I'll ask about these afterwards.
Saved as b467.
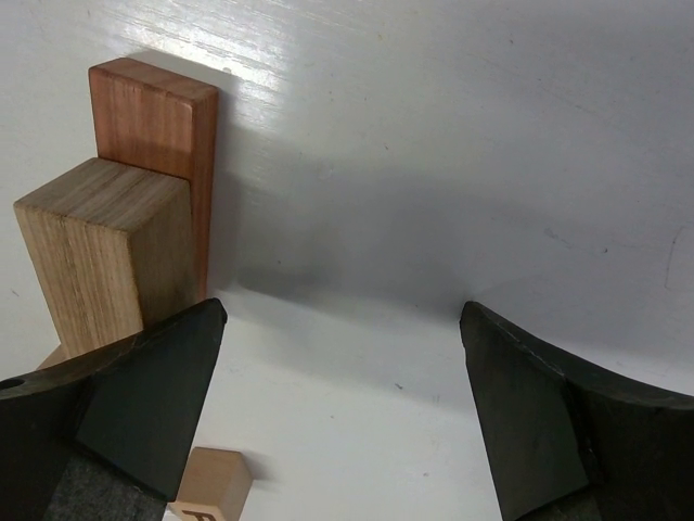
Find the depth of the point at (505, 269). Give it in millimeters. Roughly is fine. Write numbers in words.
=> one hundred thirty-six millimetres
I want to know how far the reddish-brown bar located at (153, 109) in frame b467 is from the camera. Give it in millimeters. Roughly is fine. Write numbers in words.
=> one hundred eleven millimetres
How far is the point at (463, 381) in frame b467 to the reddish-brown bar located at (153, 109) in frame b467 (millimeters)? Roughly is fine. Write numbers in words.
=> one hundred forty-three millimetres
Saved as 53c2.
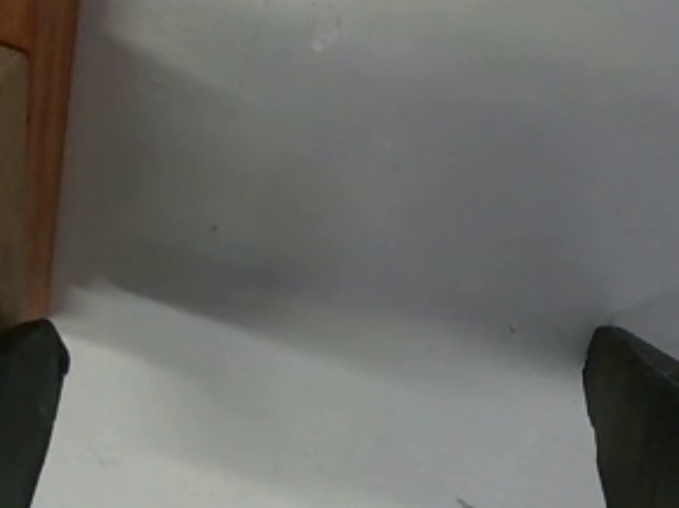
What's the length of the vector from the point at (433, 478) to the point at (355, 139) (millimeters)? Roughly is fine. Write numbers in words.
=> seventy-four millimetres
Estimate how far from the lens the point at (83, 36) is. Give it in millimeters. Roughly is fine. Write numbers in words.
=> one hundred thirty-four millimetres
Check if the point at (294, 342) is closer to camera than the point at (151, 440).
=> yes
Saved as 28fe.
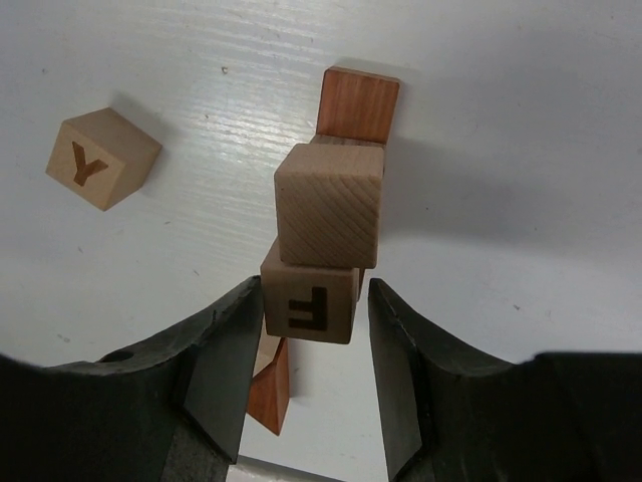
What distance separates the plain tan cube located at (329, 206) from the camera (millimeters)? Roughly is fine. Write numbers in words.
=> one hundred thirteen millimetres
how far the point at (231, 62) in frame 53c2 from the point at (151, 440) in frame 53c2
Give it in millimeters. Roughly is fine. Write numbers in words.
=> eighty-nine millimetres
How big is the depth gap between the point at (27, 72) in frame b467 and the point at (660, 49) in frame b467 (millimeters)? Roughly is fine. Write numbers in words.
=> thirty-two millimetres
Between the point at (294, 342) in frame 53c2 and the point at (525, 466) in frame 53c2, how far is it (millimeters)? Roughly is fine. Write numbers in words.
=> forty-eight millimetres
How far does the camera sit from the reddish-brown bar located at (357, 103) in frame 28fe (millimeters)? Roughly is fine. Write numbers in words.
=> one hundred fifty-five millimetres
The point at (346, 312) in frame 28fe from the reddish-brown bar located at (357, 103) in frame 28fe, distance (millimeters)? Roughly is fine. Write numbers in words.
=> eighty-two millimetres
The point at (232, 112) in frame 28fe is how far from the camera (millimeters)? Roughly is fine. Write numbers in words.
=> one hundred seventy-eight millimetres
